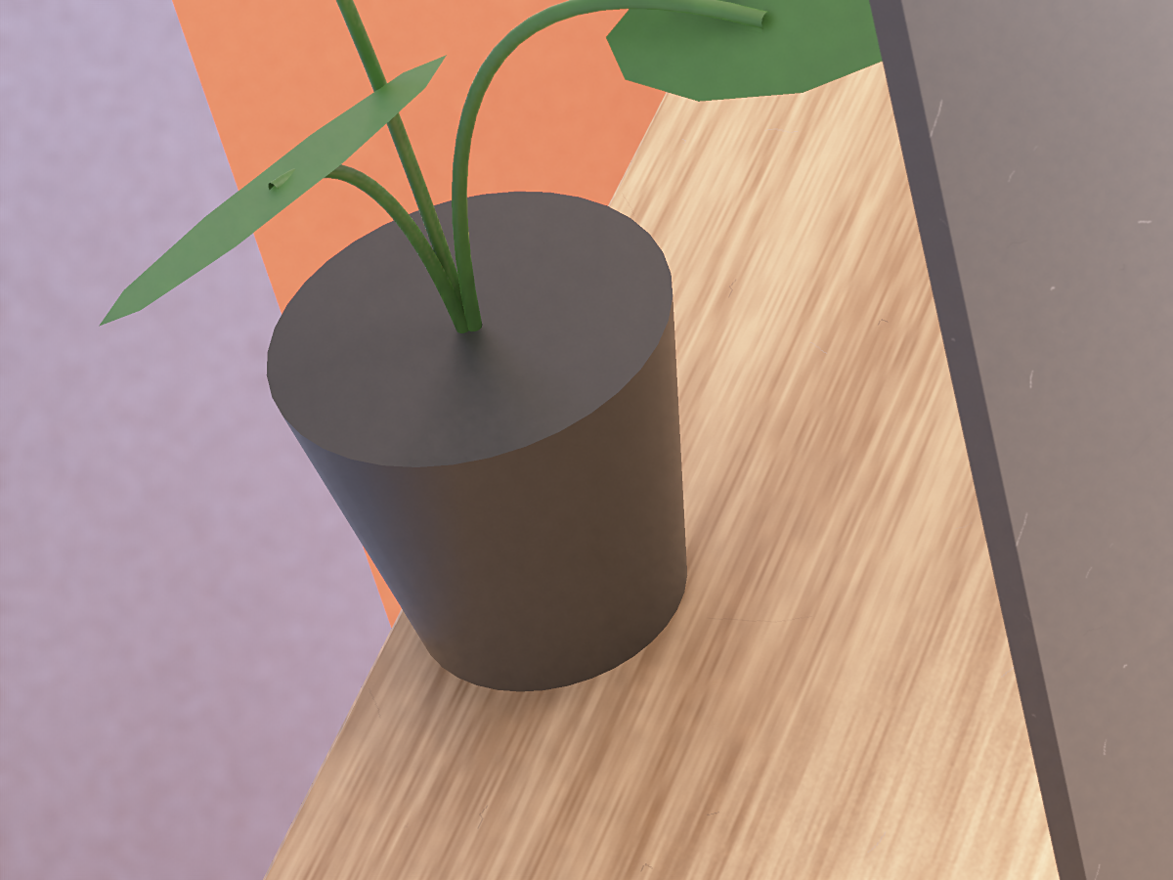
**What depth does the camera see pixel [1033, 25] at?
[A] 2.2 ft [B] 0.7 ft [C] 1.2 ft [D] 4.1 ft**
A

**Between pixel [1033, 25] and pixel [226, 284], how far is it?
[A] 2.0 ft [B] 4.5 ft [C] 3.0 ft**
C

**Depth of pixel [226, 284] from the viewer?
[A] 0.8 ft [B] 1.5 ft [C] 2.8 ft [D] 5.2 ft**
D

**closer one? pixel [460, 23] / pixel [577, 211]
[A] pixel [577, 211] [B] pixel [460, 23]**
A

**Can you measure pixel [460, 23] to pixel [577, 211]?
[A] 2.4 ft [B] 11.5 ft [C] 1.1 ft [D] 5.2 ft**
D

**please estimate depth for pixel [272, 310]
[A] 11.0 ft [B] 5.3 ft [C] 22.9 ft [D] 47.5 ft**
B

**Q: distance between pixel [272, 310] and pixel [501, 49]?
[A] 9.5 ft [B] 5.7 ft [C] 3.4 ft [D] 2.0 ft**
D

